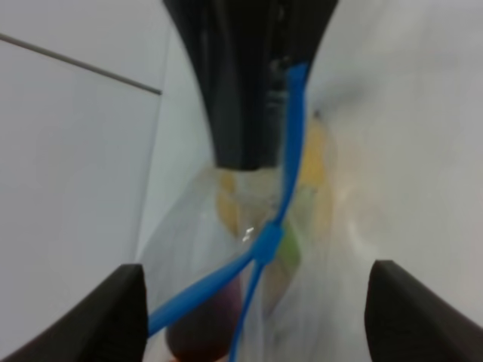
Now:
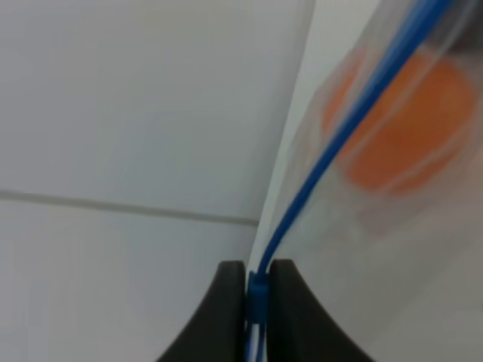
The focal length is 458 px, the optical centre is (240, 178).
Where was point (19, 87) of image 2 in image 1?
out of view
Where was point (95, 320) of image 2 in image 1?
out of view
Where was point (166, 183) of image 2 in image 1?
out of view
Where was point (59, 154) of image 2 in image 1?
out of view
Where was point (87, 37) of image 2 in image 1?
out of view
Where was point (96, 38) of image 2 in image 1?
out of view
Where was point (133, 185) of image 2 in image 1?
out of view
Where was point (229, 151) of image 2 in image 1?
out of view
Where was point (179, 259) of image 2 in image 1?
out of view
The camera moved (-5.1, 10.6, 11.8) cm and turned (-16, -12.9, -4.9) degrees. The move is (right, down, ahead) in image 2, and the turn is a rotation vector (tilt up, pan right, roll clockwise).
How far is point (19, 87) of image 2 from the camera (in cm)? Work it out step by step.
In image 1: out of view, so can't triangulate
Estimated depth ≈ 34.4 cm
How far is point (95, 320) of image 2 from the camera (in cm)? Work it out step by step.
In image 1: out of view, so can't triangulate
Estimated depth ≈ 35.1 cm
